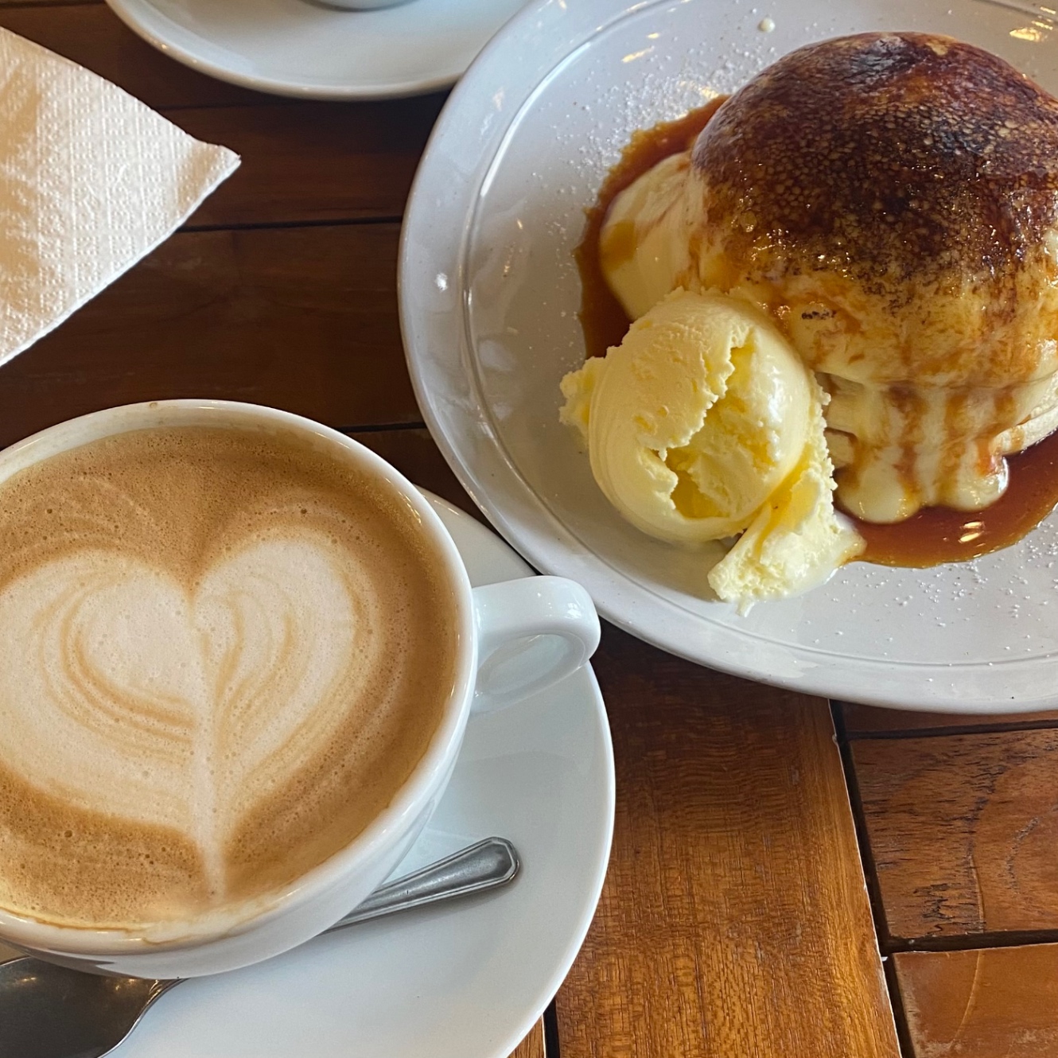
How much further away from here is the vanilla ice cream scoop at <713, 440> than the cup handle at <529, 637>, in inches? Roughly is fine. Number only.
3
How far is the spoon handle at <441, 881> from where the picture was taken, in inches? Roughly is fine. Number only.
11
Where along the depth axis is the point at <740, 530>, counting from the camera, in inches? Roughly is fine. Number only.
14
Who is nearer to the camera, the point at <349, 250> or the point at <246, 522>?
point at <246, 522>
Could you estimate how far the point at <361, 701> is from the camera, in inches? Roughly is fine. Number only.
11
